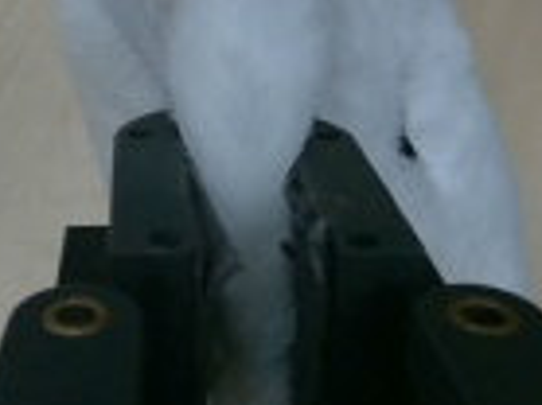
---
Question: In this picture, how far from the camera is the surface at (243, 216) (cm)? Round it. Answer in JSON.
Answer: {"answer_cm": 10}

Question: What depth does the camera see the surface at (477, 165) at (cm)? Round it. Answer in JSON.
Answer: {"answer_cm": 15}

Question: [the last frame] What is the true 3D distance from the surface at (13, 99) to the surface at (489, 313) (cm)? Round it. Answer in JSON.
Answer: {"answer_cm": 19}

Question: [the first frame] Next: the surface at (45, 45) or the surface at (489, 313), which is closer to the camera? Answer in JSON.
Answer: {"answer": "surface at (489, 313)"}

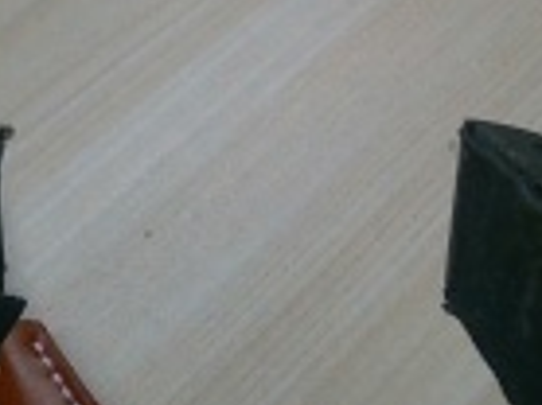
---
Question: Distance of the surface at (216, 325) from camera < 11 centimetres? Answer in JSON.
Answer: {"answer": false}

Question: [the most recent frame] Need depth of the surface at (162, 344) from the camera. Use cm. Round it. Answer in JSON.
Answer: {"answer_cm": 19}

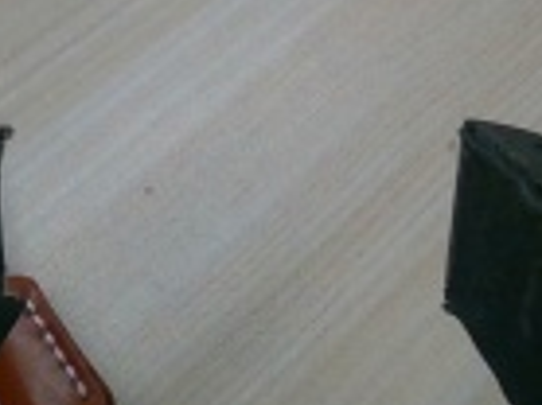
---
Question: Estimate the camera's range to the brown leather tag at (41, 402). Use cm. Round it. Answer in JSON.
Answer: {"answer_cm": 15}

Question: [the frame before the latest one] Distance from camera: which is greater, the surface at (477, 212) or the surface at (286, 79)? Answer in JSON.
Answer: {"answer": "surface at (286, 79)"}

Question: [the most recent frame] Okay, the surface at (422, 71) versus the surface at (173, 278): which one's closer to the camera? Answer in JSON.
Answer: {"answer": "surface at (173, 278)"}

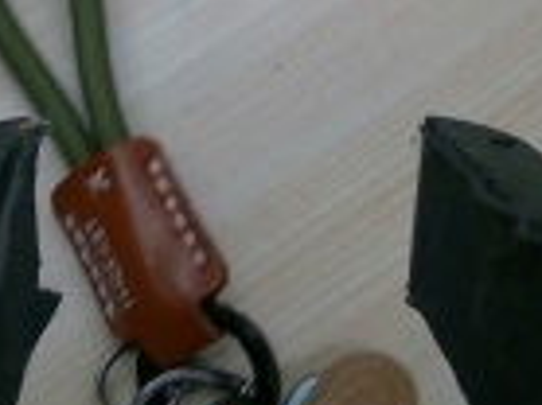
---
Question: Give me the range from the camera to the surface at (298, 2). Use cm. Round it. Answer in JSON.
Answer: {"answer_cm": 18}

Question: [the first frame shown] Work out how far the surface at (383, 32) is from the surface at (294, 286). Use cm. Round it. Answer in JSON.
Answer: {"answer_cm": 8}

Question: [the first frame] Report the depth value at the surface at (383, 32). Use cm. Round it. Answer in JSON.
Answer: {"answer_cm": 16}

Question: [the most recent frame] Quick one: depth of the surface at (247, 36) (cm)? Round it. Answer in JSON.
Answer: {"answer_cm": 18}

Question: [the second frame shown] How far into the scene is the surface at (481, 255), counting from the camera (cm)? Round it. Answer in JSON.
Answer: {"answer_cm": 10}

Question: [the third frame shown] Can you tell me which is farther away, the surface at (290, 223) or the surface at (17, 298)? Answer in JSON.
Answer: {"answer": "surface at (290, 223)"}

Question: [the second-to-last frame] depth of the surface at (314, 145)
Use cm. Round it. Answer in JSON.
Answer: {"answer_cm": 19}

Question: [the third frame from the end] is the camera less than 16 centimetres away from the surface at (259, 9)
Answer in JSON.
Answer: {"answer": false}

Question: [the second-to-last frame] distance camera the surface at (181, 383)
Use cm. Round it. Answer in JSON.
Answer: {"answer_cm": 17}

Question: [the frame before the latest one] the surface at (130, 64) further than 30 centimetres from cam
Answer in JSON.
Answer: {"answer": false}

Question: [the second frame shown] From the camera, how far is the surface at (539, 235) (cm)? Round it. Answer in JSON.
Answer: {"answer_cm": 9}

